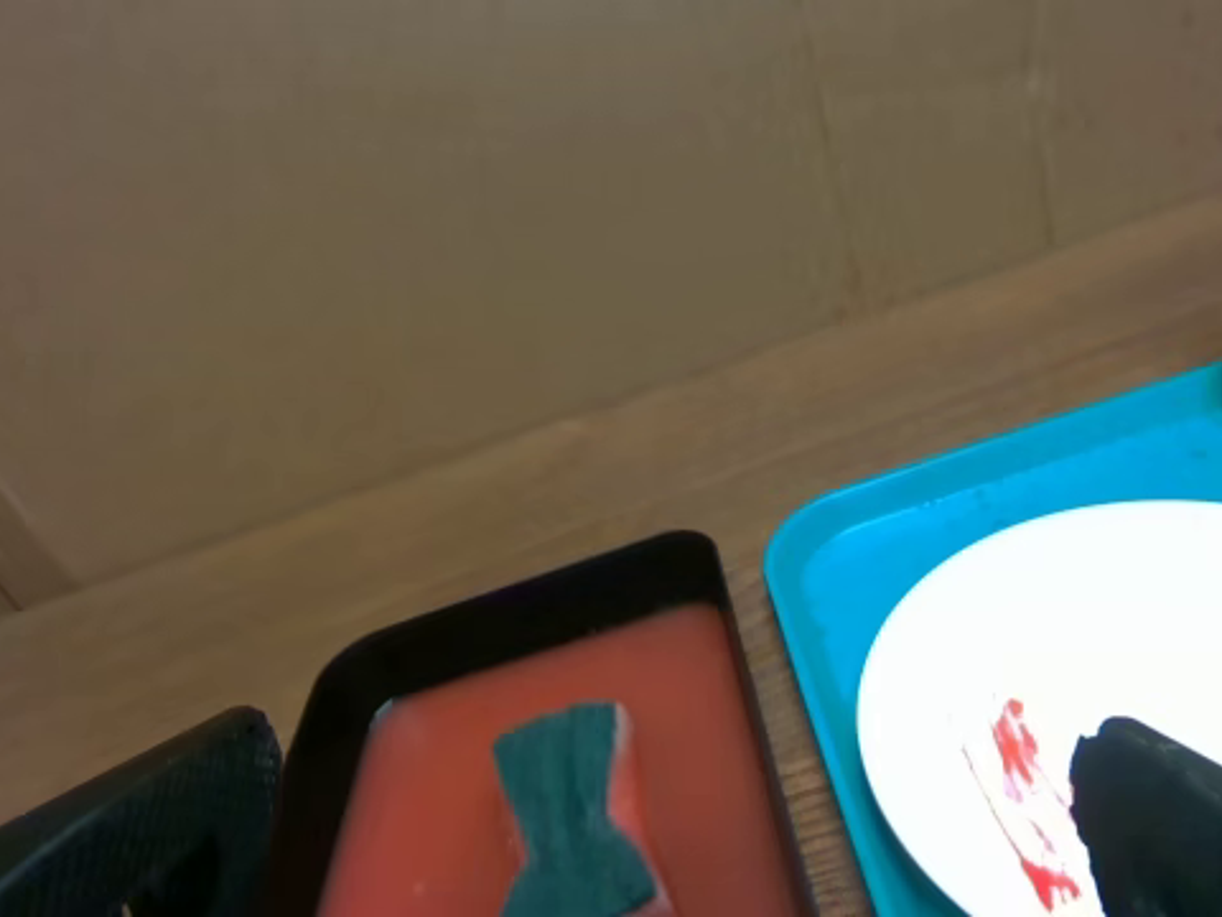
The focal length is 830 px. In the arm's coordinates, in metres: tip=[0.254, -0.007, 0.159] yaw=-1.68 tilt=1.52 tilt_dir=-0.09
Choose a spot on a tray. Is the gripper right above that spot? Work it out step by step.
Tray: pixel (1190, 441)
Where the gripper would land: below the picture
Gap right in the picture ≈ 0.189 m
Gap up in the picture ≈ 0.260 m
Picture right, in the arm's axes = (cos(yaw), sin(yaw)) = (cos(-1.68), sin(-1.68)) = (-0.109, -0.994)
Picture up, in the arm's axes = (-sin(yaw), cos(yaw)) = (0.994, -0.109)
Move = gap right × picture right + gap up × picture up = 0.189 × (-0.109, -0.994) + 0.260 × (0.994, -0.109) = (0.238, -0.216) m
Goal = tip + move = (0.254, -0.007) + (0.238, -0.216) = (0.492, -0.223) m
Distance to move = √(0.238² + (-0.216)²) = 0.321 m
Lined up (within 0.02 m)? 0.321 ≥ 0.02, so no
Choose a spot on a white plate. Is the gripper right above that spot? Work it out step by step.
White plate: pixel (1213, 620)
Where the gripper would land: below the picture
Gap right in the picture ≈ 0.142 m
Gap up in the picture ≈ 0.152 m
Picture right, in the arm's axes = (cos(yaw), sin(yaw)) = (cos(-1.68), sin(-1.68)) = (-0.109, -0.994)
Picture up, in the arm's axes = (-sin(yaw), cos(yaw)) = (0.994, -0.109)
Move = gap right × picture right + gap up × picture up = 0.142 × (-0.109, -0.994) + 0.152 × (0.994, -0.109) = (0.136, -0.158) m
Goal = tip + move = (0.254, -0.007) + (0.136, -0.158) = (0.390, -0.165) m
Distance to move = √(0.136² + (-0.158)²) = 0.208 m
Lined up (within 0.02 m)? 0.208 ≥ 0.02, so no
